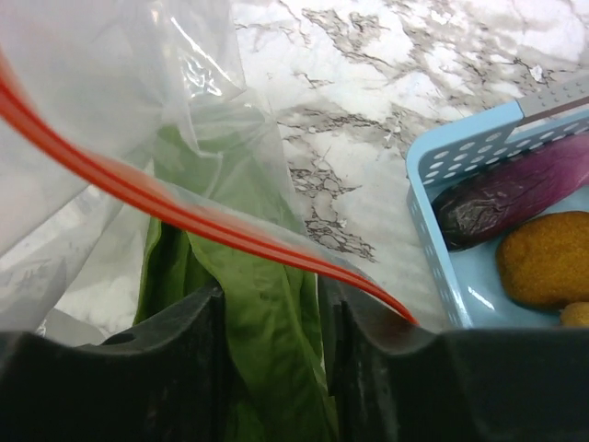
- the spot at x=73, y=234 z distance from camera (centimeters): 31.4
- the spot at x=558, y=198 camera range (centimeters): 22.2
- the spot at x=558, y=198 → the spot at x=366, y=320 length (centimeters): 20.5
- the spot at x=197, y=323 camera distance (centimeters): 8.5
